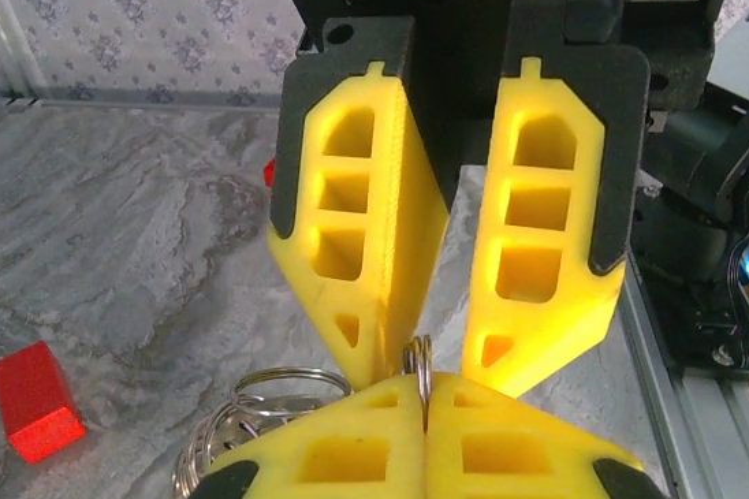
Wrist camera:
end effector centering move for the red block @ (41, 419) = Left: 20.4 cm / down: 15.6 cm
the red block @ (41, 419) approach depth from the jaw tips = 13.7 cm
